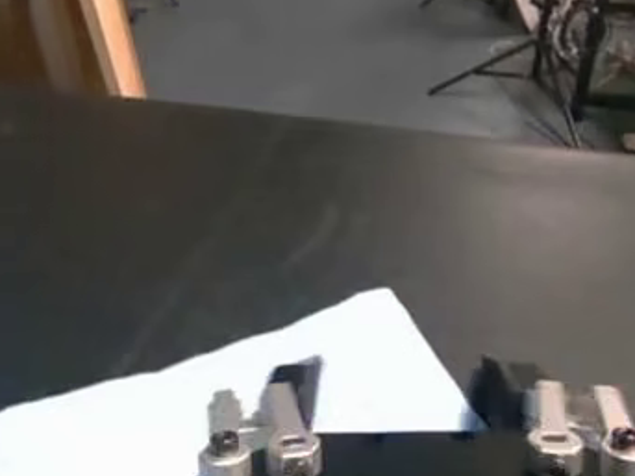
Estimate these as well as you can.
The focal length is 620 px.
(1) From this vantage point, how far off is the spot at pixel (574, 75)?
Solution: 1999 millimeters.
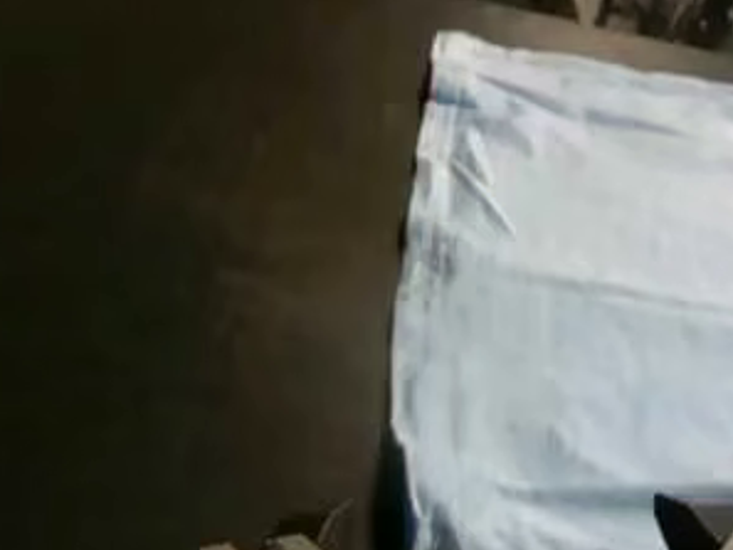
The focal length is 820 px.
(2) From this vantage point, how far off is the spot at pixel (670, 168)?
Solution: 444 millimeters.
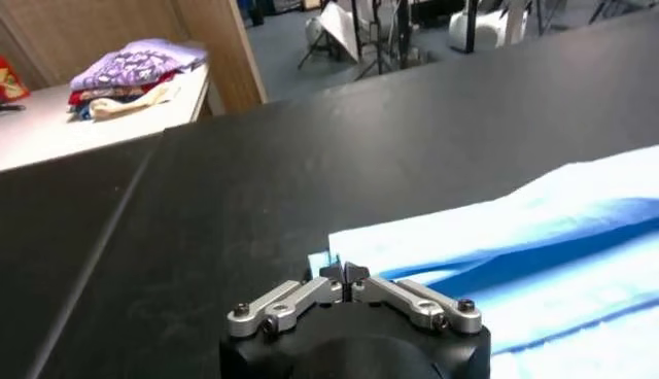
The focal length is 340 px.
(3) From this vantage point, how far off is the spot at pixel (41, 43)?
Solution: 1072 millimeters.
